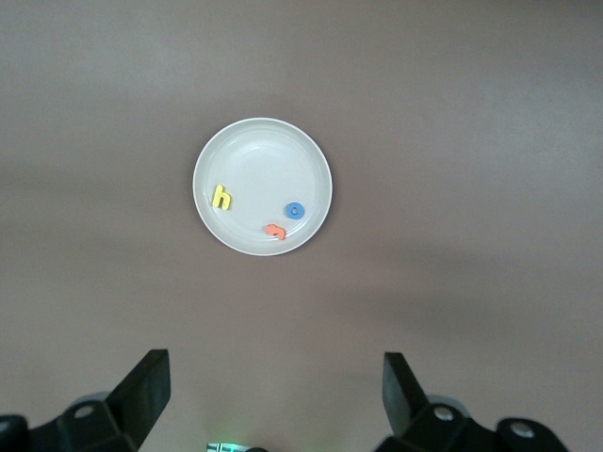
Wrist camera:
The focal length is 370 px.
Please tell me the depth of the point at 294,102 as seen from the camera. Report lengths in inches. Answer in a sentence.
It's 20.4 inches away.
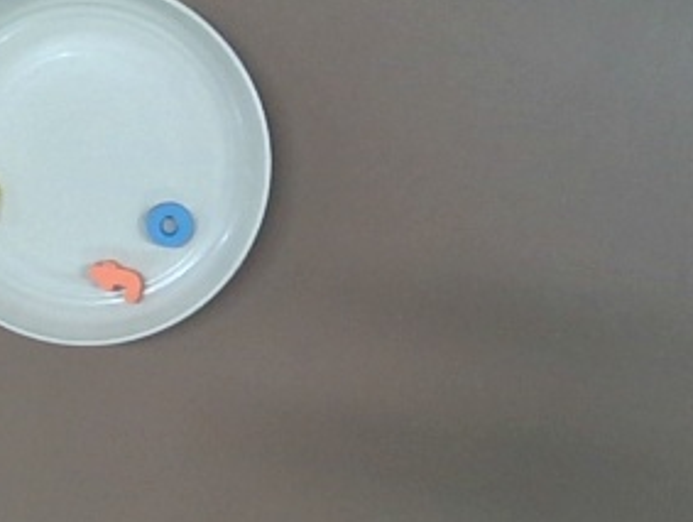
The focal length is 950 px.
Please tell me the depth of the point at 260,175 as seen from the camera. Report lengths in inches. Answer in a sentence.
It's 19.9 inches away.
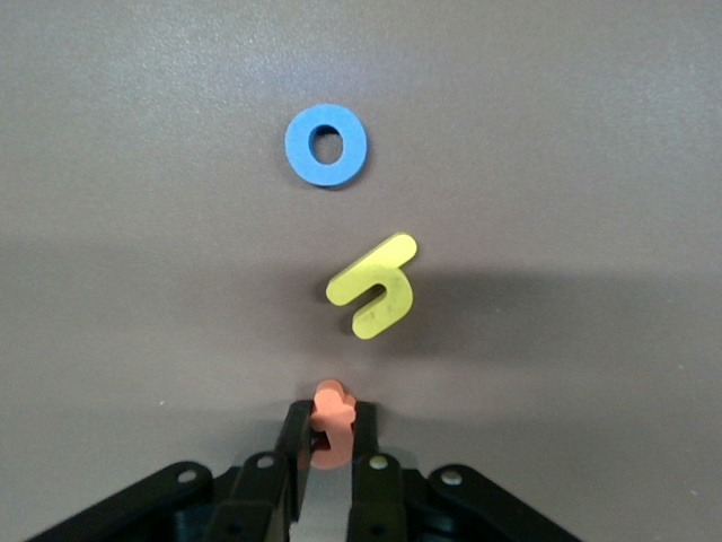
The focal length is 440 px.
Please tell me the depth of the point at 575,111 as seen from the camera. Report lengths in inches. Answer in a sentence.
It's 5.5 inches away.
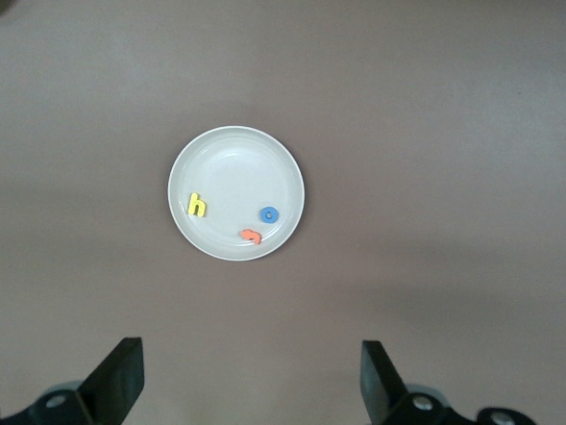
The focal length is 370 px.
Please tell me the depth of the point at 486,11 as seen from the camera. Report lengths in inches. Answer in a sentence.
It's 20.0 inches away.
